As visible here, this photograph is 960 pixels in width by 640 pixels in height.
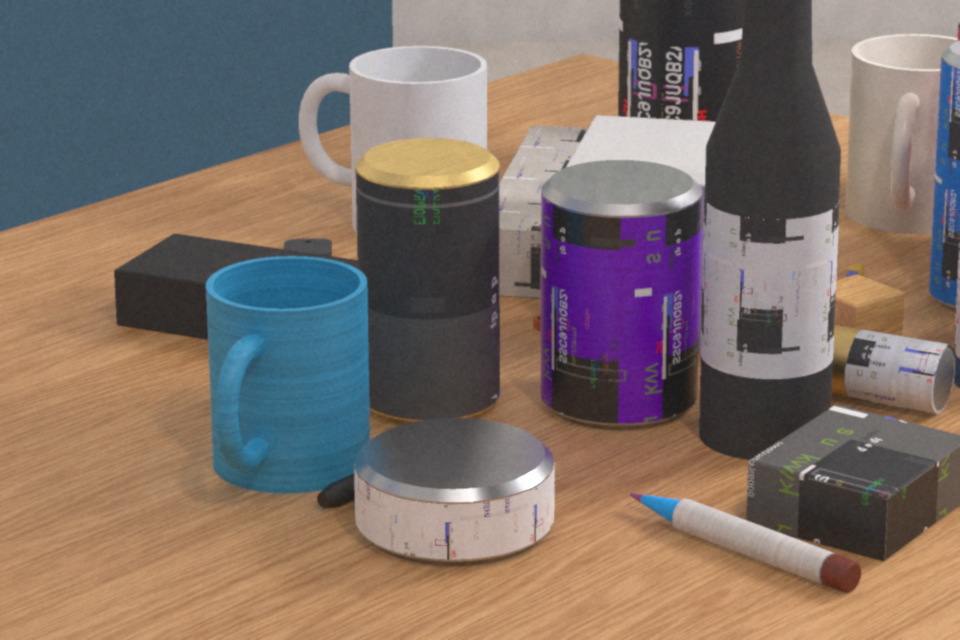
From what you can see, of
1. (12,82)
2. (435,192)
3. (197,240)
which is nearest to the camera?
(435,192)

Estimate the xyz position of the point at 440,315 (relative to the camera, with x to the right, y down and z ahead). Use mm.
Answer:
(-18, -2, 1370)

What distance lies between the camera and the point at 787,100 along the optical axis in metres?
1.304

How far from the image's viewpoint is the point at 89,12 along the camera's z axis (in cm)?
316.2

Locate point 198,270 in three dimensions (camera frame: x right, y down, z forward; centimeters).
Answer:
(-14.1, -2.5, 150.4)

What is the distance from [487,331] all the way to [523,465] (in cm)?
13.7

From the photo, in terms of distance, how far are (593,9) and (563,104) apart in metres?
2.665

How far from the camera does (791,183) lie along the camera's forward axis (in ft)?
4.289

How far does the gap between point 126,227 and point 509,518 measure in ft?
1.579

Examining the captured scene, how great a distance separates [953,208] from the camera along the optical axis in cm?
151.0

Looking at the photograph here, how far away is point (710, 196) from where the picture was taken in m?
1.330

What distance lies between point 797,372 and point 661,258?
81 millimetres

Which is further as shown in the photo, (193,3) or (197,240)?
(193,3)

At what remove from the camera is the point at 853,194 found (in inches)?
65.46

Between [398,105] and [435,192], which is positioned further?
[398,105]

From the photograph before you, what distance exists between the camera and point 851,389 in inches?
55.44

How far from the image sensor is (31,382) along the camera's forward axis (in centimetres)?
144.6
